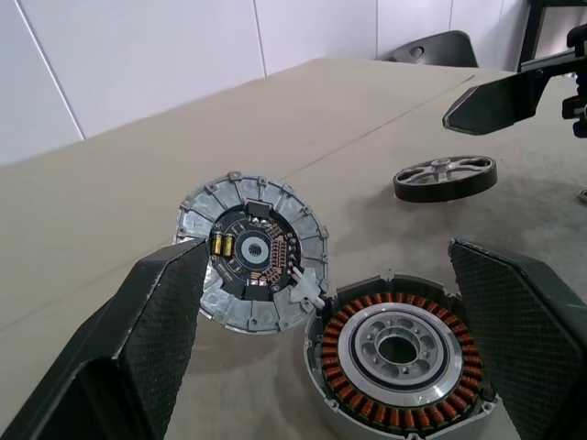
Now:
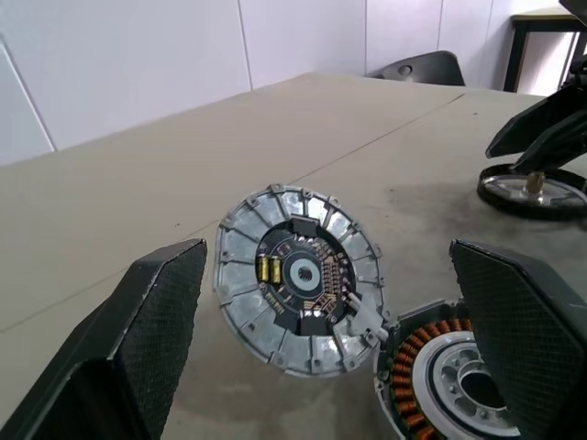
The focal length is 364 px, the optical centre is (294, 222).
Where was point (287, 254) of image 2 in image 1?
[240, 232]
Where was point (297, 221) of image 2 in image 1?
[252, 204]
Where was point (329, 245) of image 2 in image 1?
[280, 225]
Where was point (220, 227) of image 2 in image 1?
[180, 208]
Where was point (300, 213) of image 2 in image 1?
[255, 197]
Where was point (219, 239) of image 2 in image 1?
[179, 218]
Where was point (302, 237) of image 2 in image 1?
[255, 219]
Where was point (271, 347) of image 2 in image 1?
[216, 307]
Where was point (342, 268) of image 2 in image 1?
[291, 245]
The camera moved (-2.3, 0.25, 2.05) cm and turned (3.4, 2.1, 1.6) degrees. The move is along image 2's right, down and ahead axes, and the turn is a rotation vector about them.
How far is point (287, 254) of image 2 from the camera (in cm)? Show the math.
Match in image 1: (240, 232)
Lens distortion: small
Without the rotation = (240, 232) rotated by (-3.4, -2.1, -1.6) degrees = (227, 256)
Disparity in x = 227 - 287 = -60 px
Pixels from centre = 227 - 294 = -67 px
Depth = (focal length * move right - pixels from centre * move ahead) / disparity = (364 * (-2.3) - (-67) * 2.05) / (-60) = (-837.2 - (-137.35)) / (-60) = -699.85 / (-60) = 11.7 cm
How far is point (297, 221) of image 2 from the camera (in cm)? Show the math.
Match in image 1: (252, 204)
Lens distortion: small
Without the rotation = (252, 204) rotated by (-3.4, -2.1, -1.6) degrees = (238, 227)
Disparity in x = 238 - 297 = -59 px
Pixels from centre = 238 - 294 = -56 px
Depth = (focal length * move right - pixels from centre * move ahead) / disparity = (364 * (-2.3) - (-56) * 2.05) / (-59) = (-837.2 - (-114.8)) / (-59) = -722.4 / (-59) = 12.2 cm
